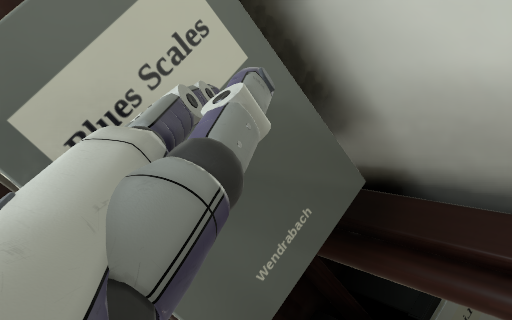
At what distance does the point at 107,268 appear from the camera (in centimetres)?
9.4

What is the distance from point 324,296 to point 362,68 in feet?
1.56

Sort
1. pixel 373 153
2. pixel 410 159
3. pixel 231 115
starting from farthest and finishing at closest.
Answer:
pixel 373 153 → pixel 410 159 → pixel 231 115

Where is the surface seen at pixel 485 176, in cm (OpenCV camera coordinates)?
(17.7, 1.3, 37.6)

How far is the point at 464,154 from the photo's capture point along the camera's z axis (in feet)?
1.22

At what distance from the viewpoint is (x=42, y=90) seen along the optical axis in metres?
0.25

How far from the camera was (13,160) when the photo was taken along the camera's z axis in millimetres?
241

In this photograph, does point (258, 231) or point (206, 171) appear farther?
point (258, 231)

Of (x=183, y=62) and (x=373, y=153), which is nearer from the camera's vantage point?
(x=183, y=62)

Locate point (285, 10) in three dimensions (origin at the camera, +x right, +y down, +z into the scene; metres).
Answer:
(0.022, -0.114, 0.371)

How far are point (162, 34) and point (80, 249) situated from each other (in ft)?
0.69

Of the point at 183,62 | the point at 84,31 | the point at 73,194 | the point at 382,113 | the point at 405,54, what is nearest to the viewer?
the point at 73,194

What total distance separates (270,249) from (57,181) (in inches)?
9.65

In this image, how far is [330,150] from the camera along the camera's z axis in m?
0.36

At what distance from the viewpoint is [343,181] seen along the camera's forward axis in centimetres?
37.5

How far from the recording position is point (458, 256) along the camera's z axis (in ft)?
1.23

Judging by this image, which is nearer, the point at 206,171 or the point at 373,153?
the point at 206,171

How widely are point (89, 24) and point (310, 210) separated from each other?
0.642ft

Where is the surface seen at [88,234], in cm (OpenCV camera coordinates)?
(-3.2, 1.4, 9.5)

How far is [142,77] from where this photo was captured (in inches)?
10.86

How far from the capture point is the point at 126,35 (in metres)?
0.27

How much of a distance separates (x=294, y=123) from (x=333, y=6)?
84mm

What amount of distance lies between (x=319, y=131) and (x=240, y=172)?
23.5cm
